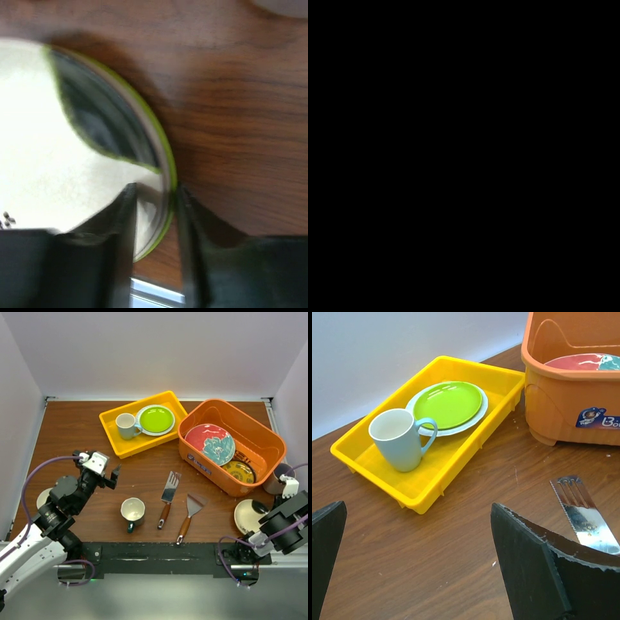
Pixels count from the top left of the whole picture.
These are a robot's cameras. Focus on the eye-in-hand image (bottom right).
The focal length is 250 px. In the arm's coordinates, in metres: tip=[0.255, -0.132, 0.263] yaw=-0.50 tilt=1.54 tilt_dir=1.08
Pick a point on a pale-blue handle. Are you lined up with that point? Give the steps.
Pale-blue handle: at (434, 432)
Spot straight below the gripper: (466, 603)
Gap right in the image ≈ -0.024 m
Gap up in the image ≈ 0.266 m
Image right, in the arm's axes = (cos(yaw), sin(yaw)) = (cos(-0.50), sin(-0.50)) = (0.878, -0.479)
Image up, in the arm's axes = (-sin(yaw), cos(yaw)) = (0.479, 0.878)
Move = gap right · image right + gap up · image up = -0.024 · (0.878, -0.479) + 0.266 · (0.479, 0.878) = (0.106, 0.245) m
Goal = tip + move = (0.255, -0.132) + (0.106, 0.245) = (0.361, 0.113) m
Distance to move = √(0.106² + 0.245²) = 0.267 m
Lined up (within 0.02 m)? 0.267 ≥ 0.02, so no
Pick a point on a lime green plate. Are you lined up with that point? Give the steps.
Lime green plate: at (447, 404)
Spot straight below the gripper: (466, 603)
Gap right in the image ≈ 0.002 m
Gap up in the image ≈ 0.375 m
Image right, in the arm's axes = (cos(yaw), sin(yaw)) = (cos(-0.50), sin(-0.50)) = (0.878, -0.479)
Image up, in the arm's axes = (-sin(yaw), cos(yaw)) = (0.479, 0.878)
Move = gap right · image right + gap up · image up = 0.002 · (0.878, -0.479) + 0.375 · (0.479, 0.878) = (0.181, 0.328) m
Goal = tip + move = (0.255, -0.132) + (0.181, 0.328) = (0.436, 0.196) m
Distance to move = √(0.181² + 0.328²) = 0.375 m
Lined up (within 0.02 m)? 0.375 ≥ 0.02, so no
